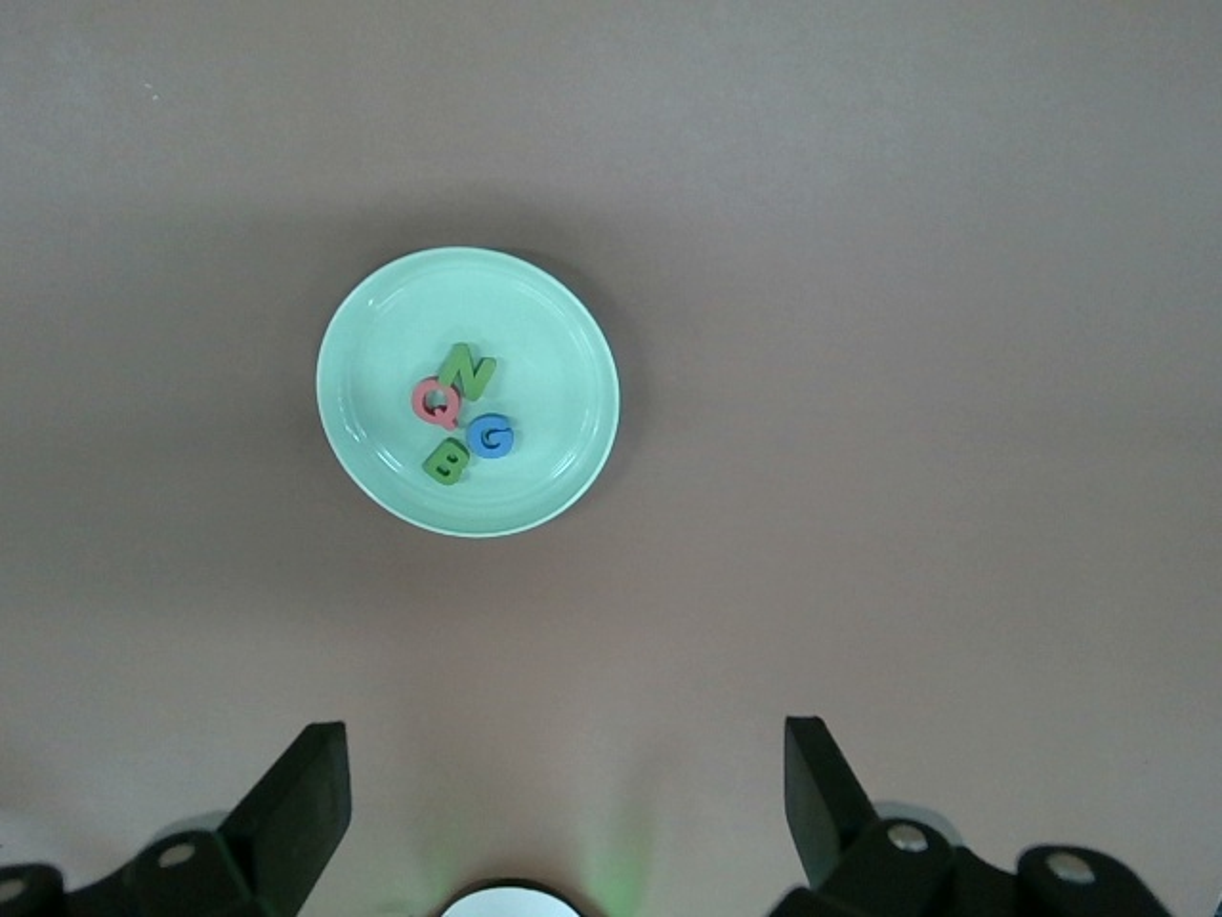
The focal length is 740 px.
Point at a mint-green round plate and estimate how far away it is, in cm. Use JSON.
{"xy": [434, 300], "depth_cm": 48.0}
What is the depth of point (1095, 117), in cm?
44.6
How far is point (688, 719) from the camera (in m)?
0.612
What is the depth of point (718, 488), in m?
0.535
